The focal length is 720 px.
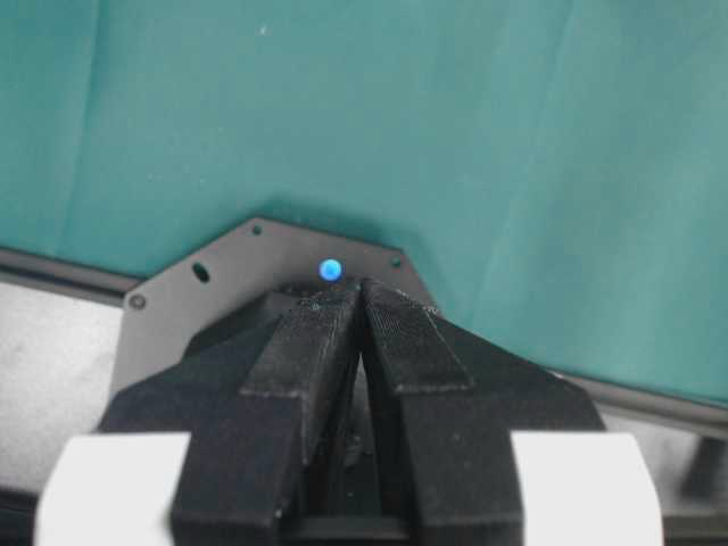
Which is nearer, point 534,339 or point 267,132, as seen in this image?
point 267,132

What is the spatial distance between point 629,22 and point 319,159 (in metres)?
0.178

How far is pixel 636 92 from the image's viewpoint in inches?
15.22

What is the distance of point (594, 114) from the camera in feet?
1.277

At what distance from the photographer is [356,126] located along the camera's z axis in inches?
15.20

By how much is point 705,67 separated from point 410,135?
162 millimetres

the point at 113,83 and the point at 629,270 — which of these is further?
the point at 629,270

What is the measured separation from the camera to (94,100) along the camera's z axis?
0.377 meters

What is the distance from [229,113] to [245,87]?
0.016m

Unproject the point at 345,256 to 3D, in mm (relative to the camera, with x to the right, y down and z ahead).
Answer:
(-3, -6, 394)

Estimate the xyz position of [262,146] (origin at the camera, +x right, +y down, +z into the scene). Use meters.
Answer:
(-0.047, -0.065, 0.387)

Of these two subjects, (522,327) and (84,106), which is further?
(522,327)

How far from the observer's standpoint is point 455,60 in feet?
1.239

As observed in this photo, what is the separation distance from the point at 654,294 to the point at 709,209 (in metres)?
0.056

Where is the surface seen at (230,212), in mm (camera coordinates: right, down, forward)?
(-66, -31, 397)

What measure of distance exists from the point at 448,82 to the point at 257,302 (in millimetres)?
155

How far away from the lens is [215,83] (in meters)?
0.377

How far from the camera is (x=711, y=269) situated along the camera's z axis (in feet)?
1.371

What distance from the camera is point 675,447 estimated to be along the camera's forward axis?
45.1 cm

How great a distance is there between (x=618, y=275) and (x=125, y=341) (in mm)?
282

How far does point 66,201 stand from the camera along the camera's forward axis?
1.285 ft
